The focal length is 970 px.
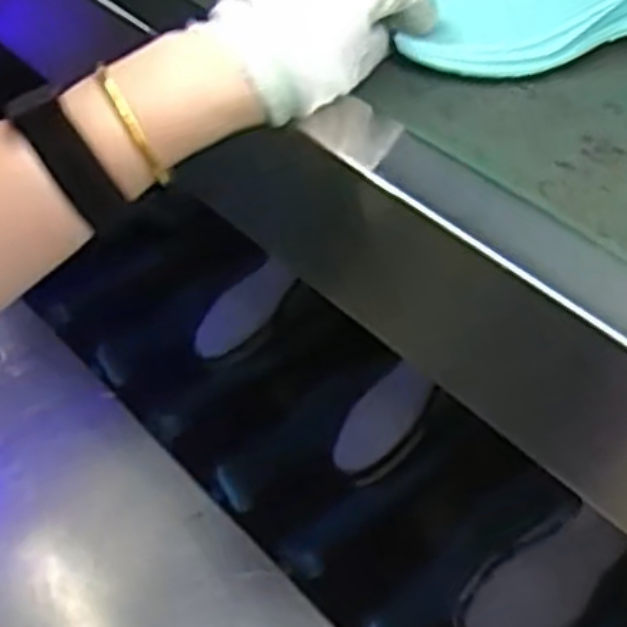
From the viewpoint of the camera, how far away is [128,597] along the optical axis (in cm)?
74.0

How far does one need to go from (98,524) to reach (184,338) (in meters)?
0.241

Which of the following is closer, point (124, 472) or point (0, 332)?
point (124, 472)

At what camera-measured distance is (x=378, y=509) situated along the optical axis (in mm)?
844

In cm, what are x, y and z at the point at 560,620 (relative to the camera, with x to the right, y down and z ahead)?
(18.5, 22.9, 75.0)

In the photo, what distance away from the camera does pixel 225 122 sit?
1.397 feet

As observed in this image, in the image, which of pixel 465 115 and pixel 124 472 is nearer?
pixel 465 115

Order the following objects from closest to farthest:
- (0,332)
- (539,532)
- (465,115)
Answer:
(465,115) → (539,532) → (0,332)

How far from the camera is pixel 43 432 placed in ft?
2.755

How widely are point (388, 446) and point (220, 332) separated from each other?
0.215 metres

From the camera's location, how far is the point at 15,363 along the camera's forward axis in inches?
34.96

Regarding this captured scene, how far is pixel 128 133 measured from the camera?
15.55 inches

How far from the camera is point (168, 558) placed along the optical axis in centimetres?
75.6

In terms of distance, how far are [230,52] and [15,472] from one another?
0.506 meters

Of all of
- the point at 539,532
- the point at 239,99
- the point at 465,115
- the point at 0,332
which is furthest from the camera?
the point at 0,332

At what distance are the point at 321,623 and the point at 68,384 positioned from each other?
317 mm

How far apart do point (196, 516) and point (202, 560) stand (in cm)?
3.7

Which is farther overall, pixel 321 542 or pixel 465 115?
pixel 321 542

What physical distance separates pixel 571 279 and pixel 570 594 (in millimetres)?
446

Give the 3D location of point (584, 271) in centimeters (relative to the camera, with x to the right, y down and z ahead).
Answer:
(10.6, -1.7, 38.0)

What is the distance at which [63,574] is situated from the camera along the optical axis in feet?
2.468

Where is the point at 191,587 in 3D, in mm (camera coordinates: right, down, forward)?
(-91, 203, 739)

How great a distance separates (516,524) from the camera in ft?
2.644
